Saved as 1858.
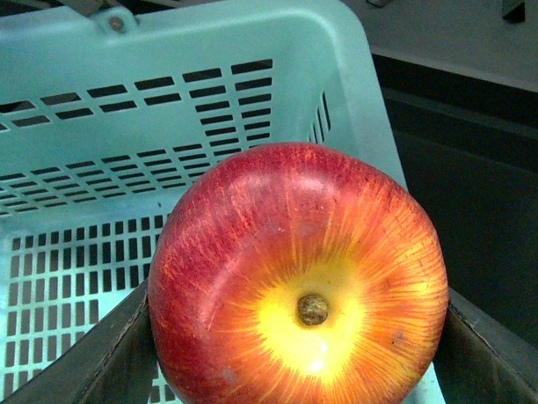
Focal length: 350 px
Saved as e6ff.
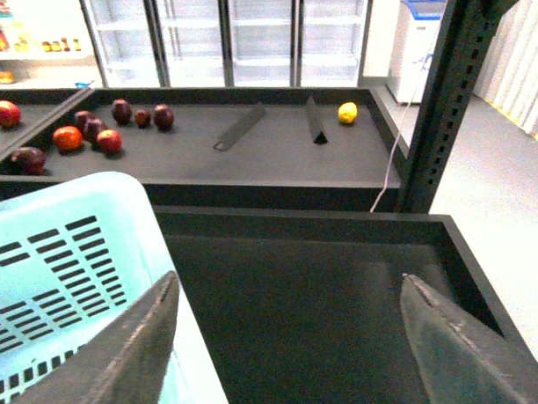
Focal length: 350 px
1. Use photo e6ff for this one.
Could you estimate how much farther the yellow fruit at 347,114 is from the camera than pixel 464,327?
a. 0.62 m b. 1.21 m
b.
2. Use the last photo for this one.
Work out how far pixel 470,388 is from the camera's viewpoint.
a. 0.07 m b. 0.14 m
a.
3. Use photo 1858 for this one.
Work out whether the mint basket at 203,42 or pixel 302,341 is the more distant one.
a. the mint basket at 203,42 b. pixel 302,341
a.
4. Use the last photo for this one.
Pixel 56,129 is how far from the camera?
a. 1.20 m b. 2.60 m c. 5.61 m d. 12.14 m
a.
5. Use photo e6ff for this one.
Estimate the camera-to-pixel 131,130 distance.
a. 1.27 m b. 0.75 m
a.
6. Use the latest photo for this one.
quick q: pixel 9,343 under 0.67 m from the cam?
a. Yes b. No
a.
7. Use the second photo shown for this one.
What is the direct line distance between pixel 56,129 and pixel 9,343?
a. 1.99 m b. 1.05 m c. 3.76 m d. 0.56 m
b.
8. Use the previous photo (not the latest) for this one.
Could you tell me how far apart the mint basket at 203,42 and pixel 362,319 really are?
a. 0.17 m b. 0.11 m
a.
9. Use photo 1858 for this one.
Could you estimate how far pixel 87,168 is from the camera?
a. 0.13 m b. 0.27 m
b.
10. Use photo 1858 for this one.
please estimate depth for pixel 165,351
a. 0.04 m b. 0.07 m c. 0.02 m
b.
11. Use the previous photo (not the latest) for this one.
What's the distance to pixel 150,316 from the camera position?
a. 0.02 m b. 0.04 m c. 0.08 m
c.
